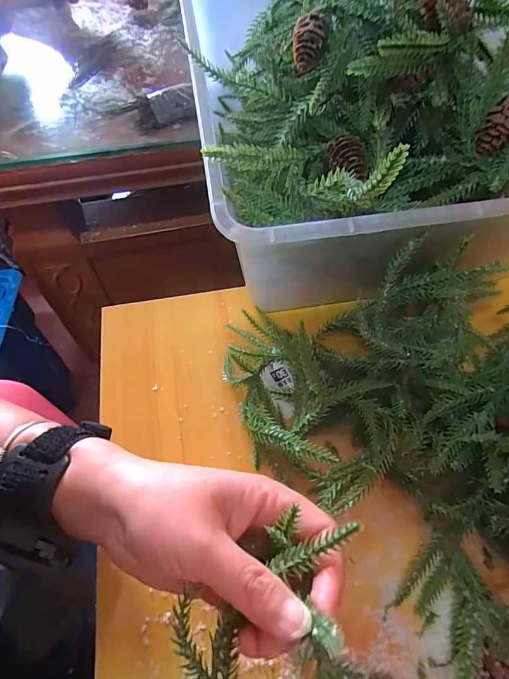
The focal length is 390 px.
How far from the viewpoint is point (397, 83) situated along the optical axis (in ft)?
0.754

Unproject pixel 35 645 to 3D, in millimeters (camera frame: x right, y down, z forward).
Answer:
(-145, 203, 267)

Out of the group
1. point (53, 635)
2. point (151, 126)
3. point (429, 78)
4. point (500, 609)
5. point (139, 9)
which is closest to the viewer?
point (500, 609)

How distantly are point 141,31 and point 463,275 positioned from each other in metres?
0.634

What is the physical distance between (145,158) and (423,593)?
0.468 meters

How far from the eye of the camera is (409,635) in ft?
0.729

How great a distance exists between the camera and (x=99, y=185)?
461mm

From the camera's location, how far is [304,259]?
0.253 meters

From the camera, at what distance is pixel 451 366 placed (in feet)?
0.899

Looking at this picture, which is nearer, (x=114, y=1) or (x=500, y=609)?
(x=500, y=609)

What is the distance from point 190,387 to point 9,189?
1.084 ft

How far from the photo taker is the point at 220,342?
325 millimetres

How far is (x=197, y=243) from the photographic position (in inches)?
23.27

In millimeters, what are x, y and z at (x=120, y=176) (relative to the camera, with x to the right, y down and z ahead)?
(-157, -191, 455)

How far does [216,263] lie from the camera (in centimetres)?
62.6

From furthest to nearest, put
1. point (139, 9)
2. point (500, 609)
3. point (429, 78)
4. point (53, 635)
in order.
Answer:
1. point (139, 9)
2. point (53, 635)
3. point (429, 78)
4. point (500, 609)

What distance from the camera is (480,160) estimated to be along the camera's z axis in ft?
0.759

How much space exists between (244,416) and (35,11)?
71.3 centimetres

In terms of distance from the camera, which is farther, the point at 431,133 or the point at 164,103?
the point at 164,103

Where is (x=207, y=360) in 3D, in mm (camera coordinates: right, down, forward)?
(-38, 17, 318)

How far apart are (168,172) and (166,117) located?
0.059m

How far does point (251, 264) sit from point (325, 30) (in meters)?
0.155

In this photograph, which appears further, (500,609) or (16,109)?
(16,109)
